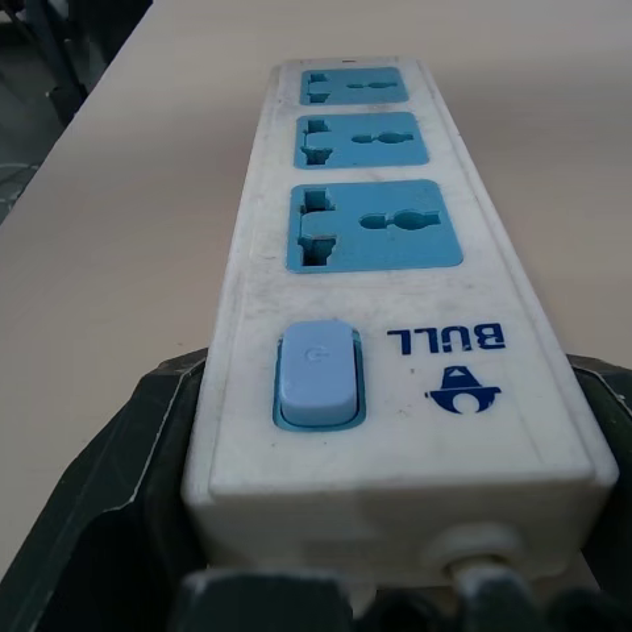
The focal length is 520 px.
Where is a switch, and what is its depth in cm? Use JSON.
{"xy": [317, 369], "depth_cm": 7.0}
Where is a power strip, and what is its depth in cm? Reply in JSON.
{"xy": [396, 428], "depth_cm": 6.6}
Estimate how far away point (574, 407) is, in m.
0.07
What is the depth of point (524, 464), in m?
0.06
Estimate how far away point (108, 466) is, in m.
0.06
